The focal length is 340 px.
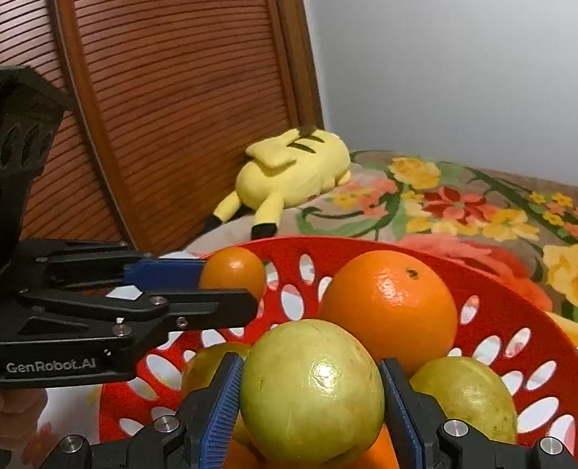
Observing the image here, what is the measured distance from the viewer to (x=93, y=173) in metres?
0.699

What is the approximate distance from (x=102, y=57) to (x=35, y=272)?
0.705 meters

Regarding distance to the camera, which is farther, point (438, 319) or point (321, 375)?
point (438, 319)

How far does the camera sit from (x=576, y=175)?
1302 millimetres

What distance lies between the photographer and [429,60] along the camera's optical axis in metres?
1.541

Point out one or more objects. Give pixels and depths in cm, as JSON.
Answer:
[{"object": "green guava", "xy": [314, 398], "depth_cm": 8.3}, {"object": "red perforated basket", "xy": [564, 366], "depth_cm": 10.6}]

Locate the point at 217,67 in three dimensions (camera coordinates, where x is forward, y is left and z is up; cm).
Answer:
(86.9, 20.8, 48.5)

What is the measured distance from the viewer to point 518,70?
126.1 centimetres

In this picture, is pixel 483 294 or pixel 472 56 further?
pixel 472 56

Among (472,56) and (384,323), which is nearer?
(384,323)

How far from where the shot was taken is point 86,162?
679 mm

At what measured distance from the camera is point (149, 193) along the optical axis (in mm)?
795

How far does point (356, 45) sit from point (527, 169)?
3.964 ft

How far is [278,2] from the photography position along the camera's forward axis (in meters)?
0.945

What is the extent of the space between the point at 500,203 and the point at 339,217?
1.667 feet

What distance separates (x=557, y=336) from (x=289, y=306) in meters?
0.177

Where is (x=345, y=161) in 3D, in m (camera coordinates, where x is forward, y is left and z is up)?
(1.065, -0.181, 0.241)

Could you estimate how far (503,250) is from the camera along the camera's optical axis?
0.705 metres
